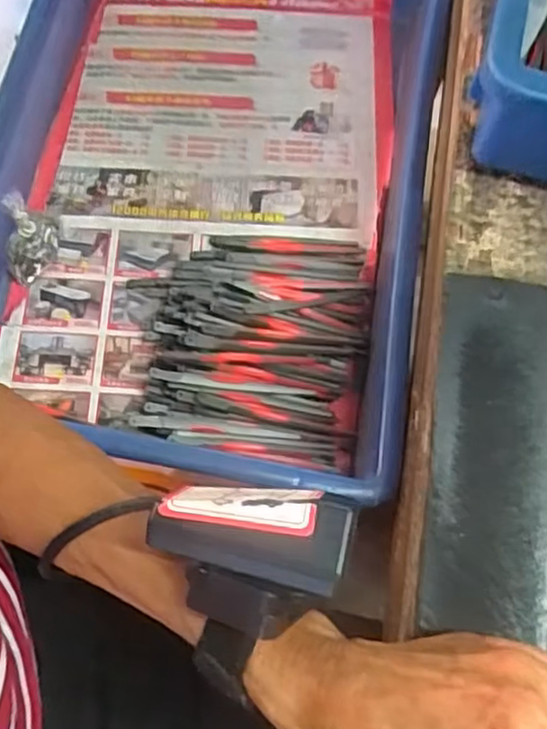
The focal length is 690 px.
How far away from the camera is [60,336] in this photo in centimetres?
45.0

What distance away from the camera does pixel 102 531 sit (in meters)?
0.265

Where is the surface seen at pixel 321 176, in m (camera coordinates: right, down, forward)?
(0.034, -0.136, 0.506)

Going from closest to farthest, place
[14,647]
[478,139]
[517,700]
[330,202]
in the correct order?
[517,700] < [14,647] < [478,139] < [330,202]

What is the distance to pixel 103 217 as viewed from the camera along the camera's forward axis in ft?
1.578

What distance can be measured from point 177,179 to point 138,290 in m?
0.093

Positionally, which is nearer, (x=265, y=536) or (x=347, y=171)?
(x=265, y=536)

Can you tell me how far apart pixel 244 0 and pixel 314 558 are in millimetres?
481

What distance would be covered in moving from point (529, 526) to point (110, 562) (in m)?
0.183

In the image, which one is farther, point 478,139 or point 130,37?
point 130,37

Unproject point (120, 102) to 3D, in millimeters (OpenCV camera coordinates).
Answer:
(-117, -199, 516)

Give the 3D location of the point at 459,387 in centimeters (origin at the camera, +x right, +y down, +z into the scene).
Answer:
(8.8, 1.1, 33.6)

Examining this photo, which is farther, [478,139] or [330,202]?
[330,202]

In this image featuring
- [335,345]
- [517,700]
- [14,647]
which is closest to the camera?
[517,700]

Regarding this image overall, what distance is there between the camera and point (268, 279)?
0.456 metres

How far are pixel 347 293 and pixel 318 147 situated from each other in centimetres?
12.8

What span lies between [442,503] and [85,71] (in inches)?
16.50

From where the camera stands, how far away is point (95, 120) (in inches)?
20.02

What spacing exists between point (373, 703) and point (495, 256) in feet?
0.780

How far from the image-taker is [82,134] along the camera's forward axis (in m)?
0.505

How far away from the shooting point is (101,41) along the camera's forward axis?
53.1 cm

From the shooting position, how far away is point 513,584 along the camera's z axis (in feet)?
0.992

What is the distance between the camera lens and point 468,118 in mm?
399
